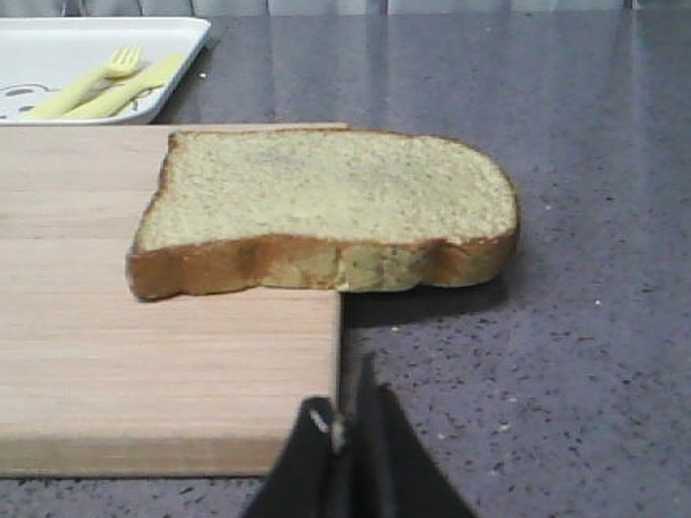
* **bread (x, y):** (330,211)
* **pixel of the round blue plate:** No round blue plate visible.
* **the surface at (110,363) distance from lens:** 23.2 centimetres.
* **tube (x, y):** Not found.
